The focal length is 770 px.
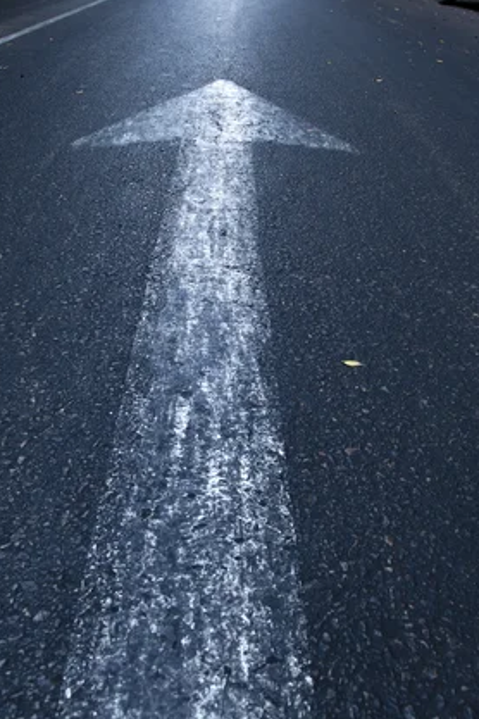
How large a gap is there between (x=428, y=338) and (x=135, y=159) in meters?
2.06

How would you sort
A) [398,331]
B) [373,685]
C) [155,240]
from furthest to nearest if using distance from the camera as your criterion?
[155,240]
[398,331]
[373,685]

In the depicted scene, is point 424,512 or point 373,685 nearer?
point 373,685

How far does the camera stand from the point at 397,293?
8.19ft

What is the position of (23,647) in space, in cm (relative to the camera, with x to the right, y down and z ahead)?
(-35, 46, 127)

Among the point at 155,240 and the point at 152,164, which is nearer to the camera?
the point at 155,240

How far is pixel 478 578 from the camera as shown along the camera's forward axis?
1446 millimetres

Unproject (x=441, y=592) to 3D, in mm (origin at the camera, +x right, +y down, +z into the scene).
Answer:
(361, 413, 1414)

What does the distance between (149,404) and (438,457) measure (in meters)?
0.69

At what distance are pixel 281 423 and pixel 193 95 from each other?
12.6 ft

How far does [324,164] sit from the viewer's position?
3.73 m

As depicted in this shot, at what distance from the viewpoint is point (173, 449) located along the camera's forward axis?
1.76m

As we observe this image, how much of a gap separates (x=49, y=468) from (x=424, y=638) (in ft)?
2.71

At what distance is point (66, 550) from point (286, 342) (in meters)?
0.95

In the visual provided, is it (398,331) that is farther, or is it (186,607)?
(398,331)

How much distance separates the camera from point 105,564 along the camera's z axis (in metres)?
1.43

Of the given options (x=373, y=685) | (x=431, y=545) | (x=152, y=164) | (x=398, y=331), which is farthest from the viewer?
(x=152, y=164)

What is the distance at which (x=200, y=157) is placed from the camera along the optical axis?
12.4 feet

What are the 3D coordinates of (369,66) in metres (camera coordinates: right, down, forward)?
(1.13, -2.55, 6.57)

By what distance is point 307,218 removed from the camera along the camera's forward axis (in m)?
3.08

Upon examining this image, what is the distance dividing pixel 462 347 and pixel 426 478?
64 centimetres

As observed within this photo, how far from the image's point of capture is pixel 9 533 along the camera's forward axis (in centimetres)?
149

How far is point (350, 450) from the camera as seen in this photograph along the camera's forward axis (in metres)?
1.75
